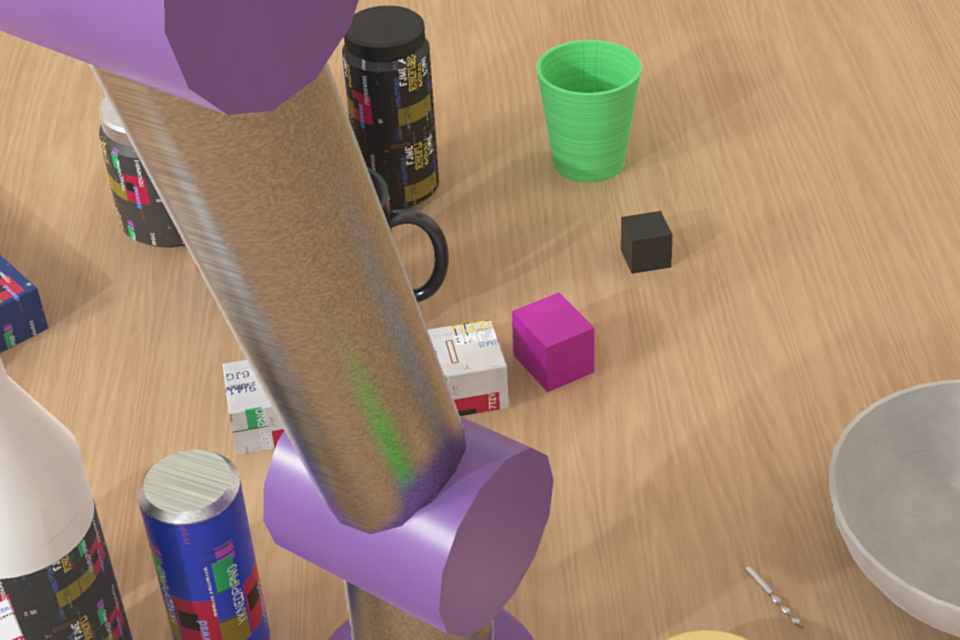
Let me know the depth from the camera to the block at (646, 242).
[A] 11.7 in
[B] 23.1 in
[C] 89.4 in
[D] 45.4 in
D
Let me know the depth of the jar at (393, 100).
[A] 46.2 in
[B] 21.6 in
A
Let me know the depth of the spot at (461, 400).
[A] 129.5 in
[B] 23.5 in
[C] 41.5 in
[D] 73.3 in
C
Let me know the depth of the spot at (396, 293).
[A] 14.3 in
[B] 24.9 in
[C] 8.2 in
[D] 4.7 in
B
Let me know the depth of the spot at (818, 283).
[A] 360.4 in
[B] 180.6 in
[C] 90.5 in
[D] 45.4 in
D
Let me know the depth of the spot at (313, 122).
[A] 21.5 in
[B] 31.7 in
A
